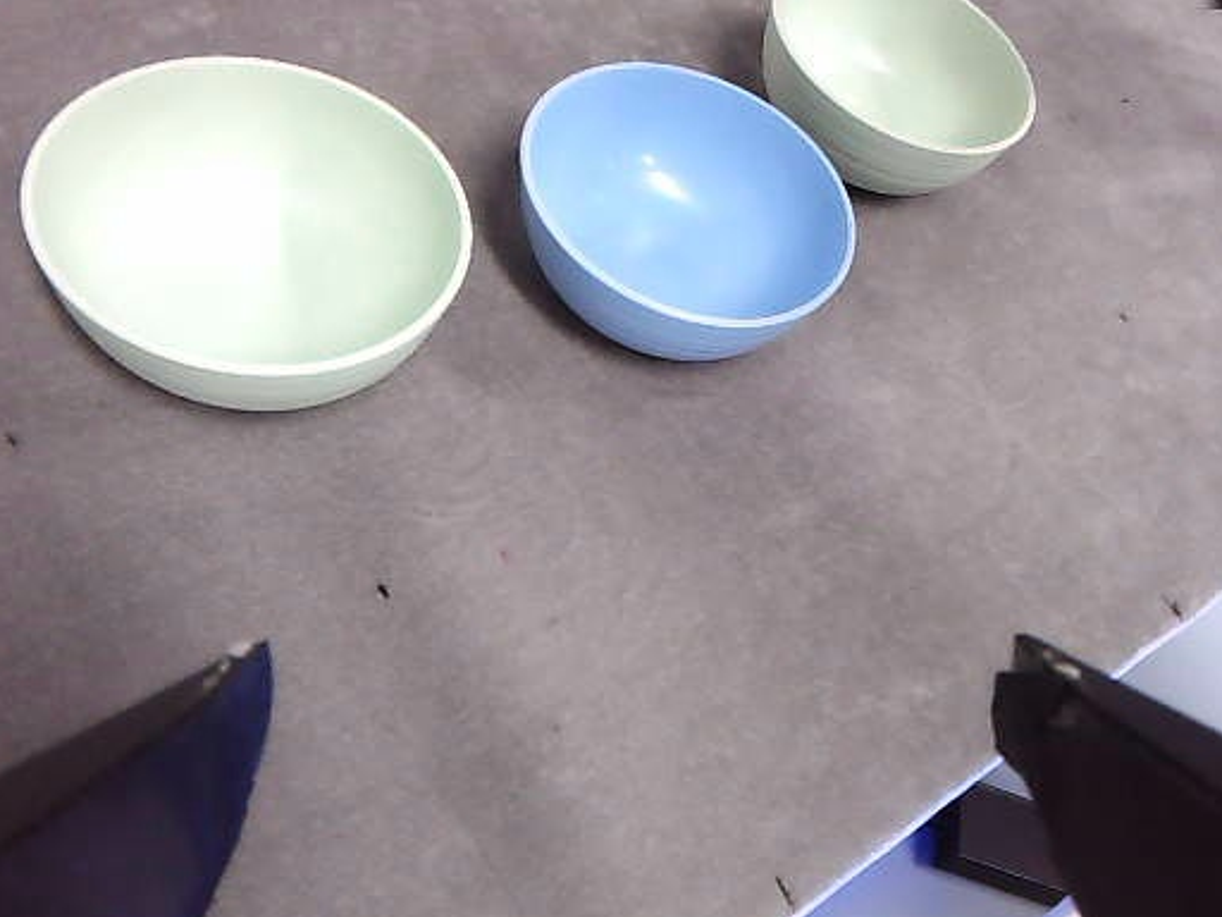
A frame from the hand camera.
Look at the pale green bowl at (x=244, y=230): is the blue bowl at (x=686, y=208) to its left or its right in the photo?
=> Right.
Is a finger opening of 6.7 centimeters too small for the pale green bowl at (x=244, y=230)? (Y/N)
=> Y.
